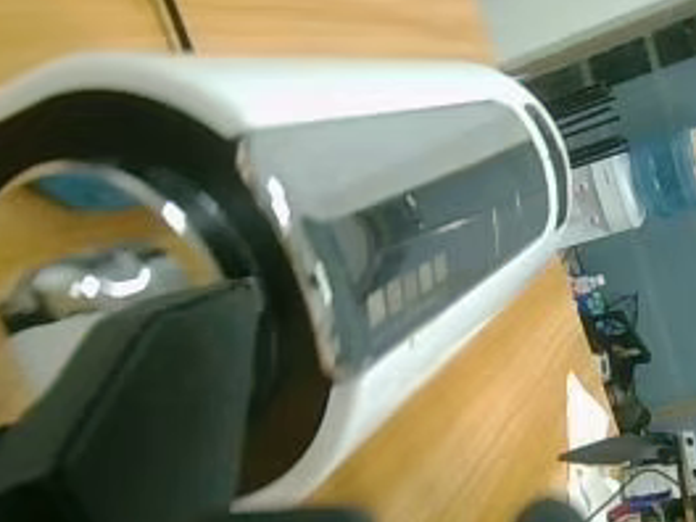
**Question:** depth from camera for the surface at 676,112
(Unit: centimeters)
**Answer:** 228.1 cm, roughly.

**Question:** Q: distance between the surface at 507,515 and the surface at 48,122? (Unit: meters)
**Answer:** I get 0.603 m.

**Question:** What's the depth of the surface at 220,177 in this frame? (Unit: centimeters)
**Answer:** Looks like 15.9 cm.

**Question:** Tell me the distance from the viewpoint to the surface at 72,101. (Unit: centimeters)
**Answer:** The surface at 72,101 sits about 16.9 cm away.

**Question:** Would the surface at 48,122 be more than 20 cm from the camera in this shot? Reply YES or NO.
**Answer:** NO.

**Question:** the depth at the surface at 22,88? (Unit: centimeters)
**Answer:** That's 17.5 cm.

